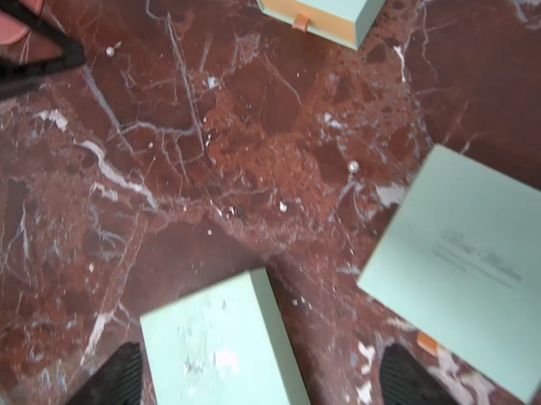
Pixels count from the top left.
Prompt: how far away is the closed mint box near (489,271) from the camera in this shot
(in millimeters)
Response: ~176 millimeters

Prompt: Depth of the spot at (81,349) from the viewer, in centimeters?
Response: ~29.0 centimeters

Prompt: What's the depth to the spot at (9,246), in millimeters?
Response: ~330 millimeters

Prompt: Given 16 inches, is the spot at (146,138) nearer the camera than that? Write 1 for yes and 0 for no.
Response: 1

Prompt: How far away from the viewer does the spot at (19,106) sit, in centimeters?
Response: ~35.0 centimeters

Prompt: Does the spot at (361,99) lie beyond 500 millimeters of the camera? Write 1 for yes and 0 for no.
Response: 0

